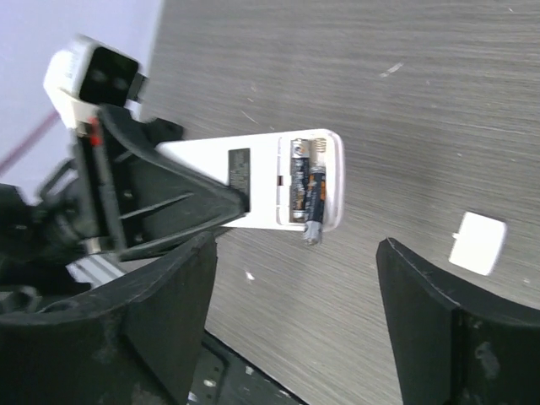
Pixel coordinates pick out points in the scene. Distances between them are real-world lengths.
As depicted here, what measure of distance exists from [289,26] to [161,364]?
17.55 inches

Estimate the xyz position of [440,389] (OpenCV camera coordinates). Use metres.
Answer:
(0.040, 0.044, 0.081)

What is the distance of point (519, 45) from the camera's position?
0.295 metres

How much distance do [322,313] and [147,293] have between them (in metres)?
0.339

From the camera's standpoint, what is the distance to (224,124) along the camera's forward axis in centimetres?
51.4

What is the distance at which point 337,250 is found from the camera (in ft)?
1.294

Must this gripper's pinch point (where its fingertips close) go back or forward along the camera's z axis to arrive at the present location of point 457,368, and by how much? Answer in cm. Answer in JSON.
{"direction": "back", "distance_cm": 7.7}

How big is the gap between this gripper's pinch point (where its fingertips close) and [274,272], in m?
0.304

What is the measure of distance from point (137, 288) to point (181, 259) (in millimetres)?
24

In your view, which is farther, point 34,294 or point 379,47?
point 379,47

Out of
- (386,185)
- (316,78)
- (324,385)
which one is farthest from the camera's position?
(316,78)

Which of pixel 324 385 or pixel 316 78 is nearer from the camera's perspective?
pixel 324 385

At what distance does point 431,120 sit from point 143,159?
261mm

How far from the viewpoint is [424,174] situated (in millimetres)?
340

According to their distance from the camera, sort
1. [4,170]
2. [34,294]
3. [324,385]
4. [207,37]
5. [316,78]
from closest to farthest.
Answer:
[34,294] < [324,385] < [316,78] < [207,37] < [4,170]

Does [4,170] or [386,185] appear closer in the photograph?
[386,185]

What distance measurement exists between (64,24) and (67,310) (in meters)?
0.662

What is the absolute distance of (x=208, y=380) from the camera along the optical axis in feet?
1.604

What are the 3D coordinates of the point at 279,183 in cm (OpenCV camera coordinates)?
(0.6, -1.0, 19.9)

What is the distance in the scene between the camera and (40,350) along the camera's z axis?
0.054 m

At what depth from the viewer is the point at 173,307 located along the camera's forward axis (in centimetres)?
10.6

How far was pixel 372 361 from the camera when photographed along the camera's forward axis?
361 mm

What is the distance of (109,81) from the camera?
0.916ft

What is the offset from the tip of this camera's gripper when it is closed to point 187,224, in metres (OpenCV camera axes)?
(-0.059, -0.004, 0.075)

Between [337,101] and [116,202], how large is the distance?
0.875 ft

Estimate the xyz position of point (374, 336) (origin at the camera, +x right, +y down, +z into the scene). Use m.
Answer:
(0.106, 0.136, 0.362)

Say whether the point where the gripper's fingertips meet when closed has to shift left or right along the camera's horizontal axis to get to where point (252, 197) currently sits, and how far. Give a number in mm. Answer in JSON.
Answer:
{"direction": "left", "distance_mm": 20}
